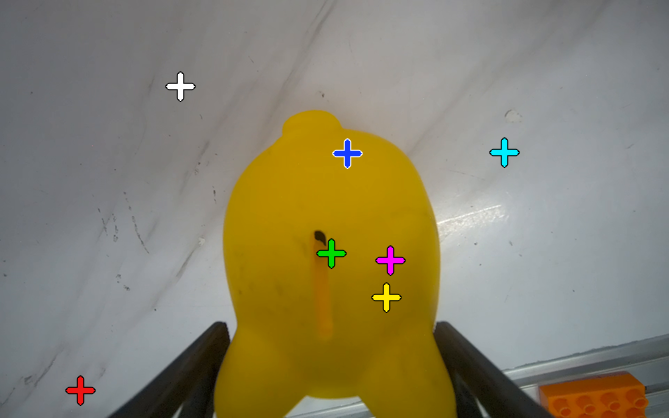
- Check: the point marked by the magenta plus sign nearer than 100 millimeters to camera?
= yes
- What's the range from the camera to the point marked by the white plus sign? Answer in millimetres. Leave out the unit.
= 159
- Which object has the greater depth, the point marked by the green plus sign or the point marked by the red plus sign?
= point marked by the red plus sign
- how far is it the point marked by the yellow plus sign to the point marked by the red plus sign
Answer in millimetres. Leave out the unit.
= 354
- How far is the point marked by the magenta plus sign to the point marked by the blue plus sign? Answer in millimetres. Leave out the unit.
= 37
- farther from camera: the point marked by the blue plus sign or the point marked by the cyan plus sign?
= point marked by the cyan plus sign
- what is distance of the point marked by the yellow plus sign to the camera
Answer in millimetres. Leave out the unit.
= 74
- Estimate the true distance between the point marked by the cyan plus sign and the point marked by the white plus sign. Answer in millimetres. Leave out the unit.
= 217
